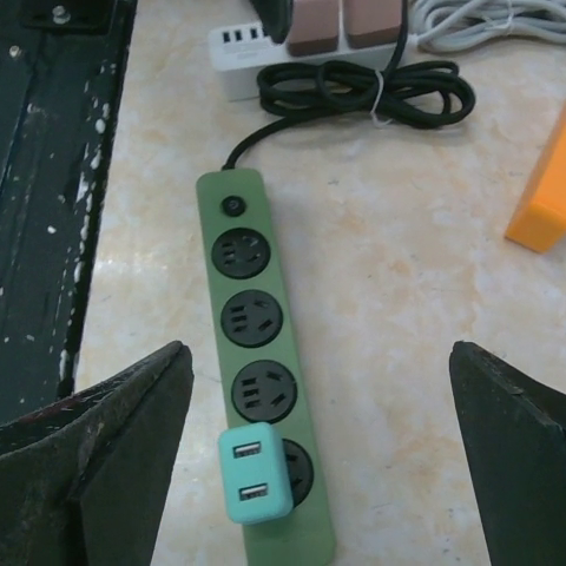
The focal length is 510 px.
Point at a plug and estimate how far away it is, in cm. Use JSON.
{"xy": [251, 448], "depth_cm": 22.8}
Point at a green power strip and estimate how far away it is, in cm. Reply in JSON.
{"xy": [287, 541], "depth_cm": 25.4}
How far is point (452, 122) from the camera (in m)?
0.398
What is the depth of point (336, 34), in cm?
38.4
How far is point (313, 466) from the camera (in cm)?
27.2
